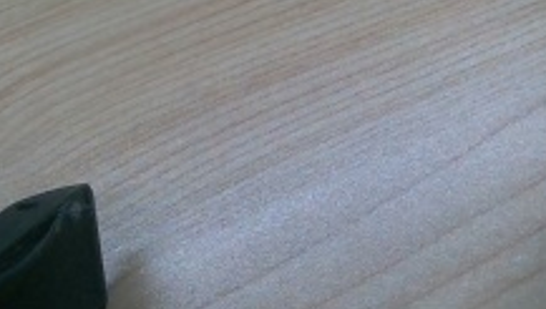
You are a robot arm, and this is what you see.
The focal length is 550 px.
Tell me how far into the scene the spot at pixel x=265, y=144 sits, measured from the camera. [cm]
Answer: Looks like 11.3 cm.
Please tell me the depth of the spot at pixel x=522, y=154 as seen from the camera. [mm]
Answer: About 109 mm.
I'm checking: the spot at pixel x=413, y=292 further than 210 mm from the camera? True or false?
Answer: False
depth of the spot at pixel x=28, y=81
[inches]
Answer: 4.9 in or so.
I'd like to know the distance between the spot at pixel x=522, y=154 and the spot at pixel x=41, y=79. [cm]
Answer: About 10.4 cm, straight-line.
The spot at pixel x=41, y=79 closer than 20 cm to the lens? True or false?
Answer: True
